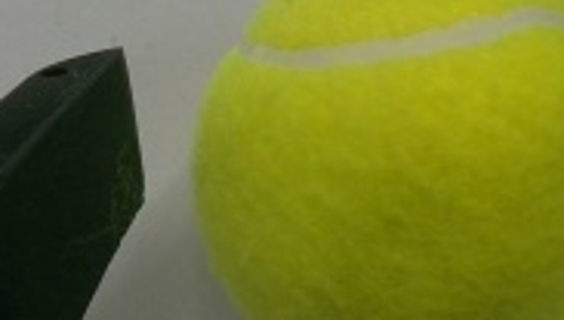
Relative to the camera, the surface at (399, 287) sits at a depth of 74 mm.
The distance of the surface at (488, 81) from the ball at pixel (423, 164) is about 12 mm.
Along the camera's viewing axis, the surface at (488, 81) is 72 mm out.
